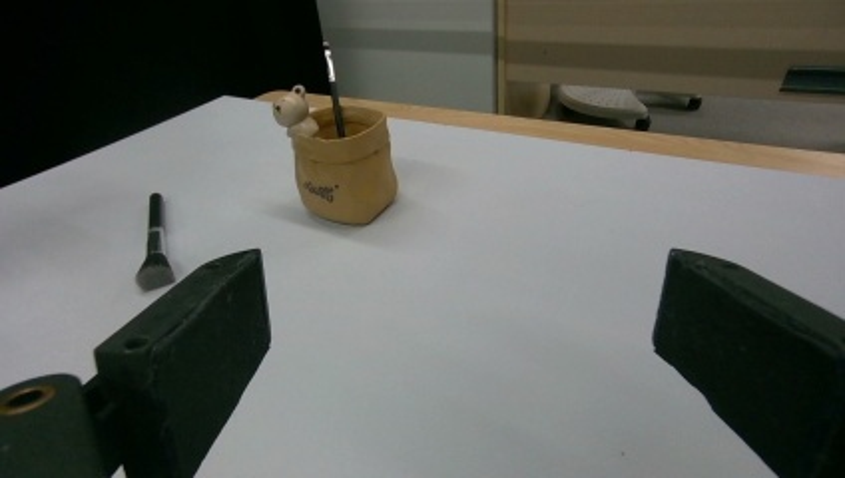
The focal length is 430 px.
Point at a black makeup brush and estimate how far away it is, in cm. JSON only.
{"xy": [154, 241], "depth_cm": 34.7}
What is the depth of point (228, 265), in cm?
8.1
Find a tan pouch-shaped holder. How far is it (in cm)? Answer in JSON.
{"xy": [343, 166], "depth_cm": 32.3}
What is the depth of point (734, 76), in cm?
119.1
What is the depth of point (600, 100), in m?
1.843
